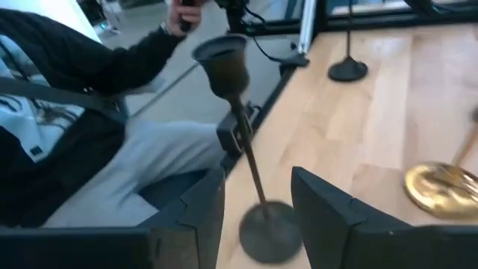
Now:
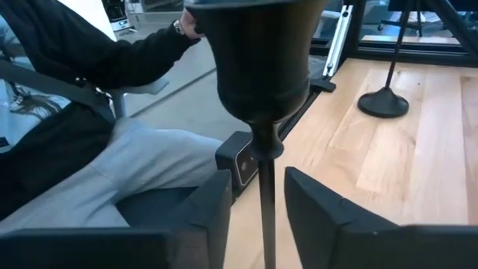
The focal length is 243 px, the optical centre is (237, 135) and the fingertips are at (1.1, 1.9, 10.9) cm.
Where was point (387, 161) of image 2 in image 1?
[349, 116]
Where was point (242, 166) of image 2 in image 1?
[237, 136]
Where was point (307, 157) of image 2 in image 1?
[288, 122]
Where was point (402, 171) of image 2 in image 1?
[360, 122]
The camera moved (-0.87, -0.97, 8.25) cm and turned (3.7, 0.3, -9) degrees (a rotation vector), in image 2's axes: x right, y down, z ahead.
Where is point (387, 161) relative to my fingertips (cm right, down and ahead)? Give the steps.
Same point in image 1: (349, 116)
Lens distortion: small
Without the rotation = (349, 116) rotated by (-3.7, -0.3, 9) degrees = (348, 149)
Disparity in x = 348 − 387 = -39 px
Pixels from centre = 348 − 237 = 111 px
Depth = (focal length × move right − pixels from centre × move ahead) ÷ disparity = (243 × (-0.87) − 111 × 8.25) ÷ (-39) = (-211.41 − 915.75) ÷ (-39) = -1127.16 ÷ (-39) = 28.9 cm
Right of the camera ≈ 18.0 cm
Down from the camera ≈ 3.0 cm
From the fingertips = (right, down, depth) − fingertips = (18.0, 3.0, 28.9) − (1.1, 1.9, 10.9) = (16.9, 1.1, 18.0) cm
Between the fingers? no
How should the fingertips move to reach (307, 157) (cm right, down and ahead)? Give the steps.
Same point in image 1: (288, 122)
Lens distortion: small
Without the rotation = (288, 122) rotated by (-3.7, -0.3, 9) degrees = (287, 146)
Disparity in x = 287 − 307 = -20 px
Pixels from centre = 287 − 237 = 50 px
Depth = (focal length × move right − pixels from centre × move ahead) ÷ disparity = (243 × (-0.87) − 50 × 8.25) ÷ (-20) = (-211.41 − 412.5) ÷ (-20) = -623.91 ÷ (-20) = 31.2 cm
Right of the camera = (x − centre x) × depth ÷ focal length = (307 − 237) × 31.2 ÷ 243 = 9.0 cm
Down from the camera = (y − centre y) × depth ÷ focal length = (157 − 135) × 31.2 ÷ 243 = 2.8 cm
From the fingertips = (right, down, depth) − fingertips = (9.0, 2.8, 31.2) − (1.1, 1.9, 10.9) = (7.9, 0.9, 20.3) cm
Between the fingers? no
